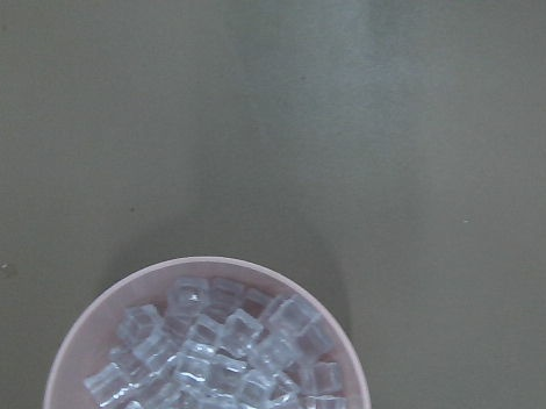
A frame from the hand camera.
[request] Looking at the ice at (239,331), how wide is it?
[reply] About 0.023m
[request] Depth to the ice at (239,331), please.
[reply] About 0.362m
